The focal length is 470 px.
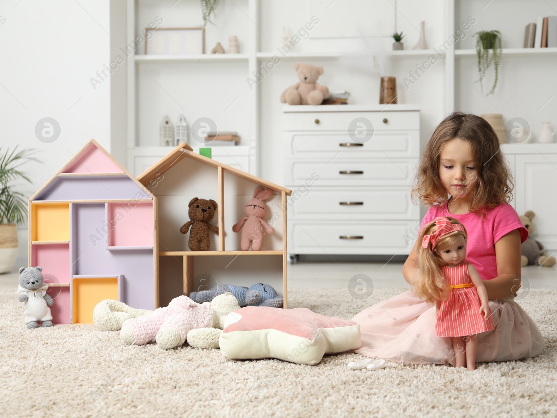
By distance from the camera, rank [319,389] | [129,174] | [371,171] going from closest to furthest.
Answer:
[319,389] → [129,174] → [371,171]

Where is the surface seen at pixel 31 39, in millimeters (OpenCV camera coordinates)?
(-1672, -1147, 3233)

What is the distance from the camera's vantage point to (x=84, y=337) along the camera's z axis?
53.8 inches

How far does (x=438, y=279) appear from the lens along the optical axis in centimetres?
102

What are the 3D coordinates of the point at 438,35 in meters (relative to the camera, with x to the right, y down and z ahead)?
(1.18, -1.27, 3.48)

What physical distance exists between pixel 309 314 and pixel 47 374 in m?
0.67

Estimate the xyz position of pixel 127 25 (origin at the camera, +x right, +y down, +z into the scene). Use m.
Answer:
(-1.12, -1.36, 3.54)

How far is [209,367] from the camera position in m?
1.11

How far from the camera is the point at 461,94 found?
346 cm

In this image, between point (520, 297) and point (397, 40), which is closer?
point (520, 297)

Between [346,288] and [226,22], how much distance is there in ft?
7.79

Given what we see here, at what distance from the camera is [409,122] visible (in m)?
3.15

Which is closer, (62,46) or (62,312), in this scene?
(62,312)

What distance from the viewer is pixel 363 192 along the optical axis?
126 inches

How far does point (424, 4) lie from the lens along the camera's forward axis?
349 centimetres

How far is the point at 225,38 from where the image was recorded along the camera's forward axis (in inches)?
143

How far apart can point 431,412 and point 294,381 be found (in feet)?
0.94

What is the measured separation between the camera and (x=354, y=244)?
3.19m

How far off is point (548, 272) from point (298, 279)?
1516 mm

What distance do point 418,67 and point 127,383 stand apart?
3.18m

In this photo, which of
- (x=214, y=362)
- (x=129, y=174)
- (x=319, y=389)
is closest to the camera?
(x=319, y=389)

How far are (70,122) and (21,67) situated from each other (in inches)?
20.1
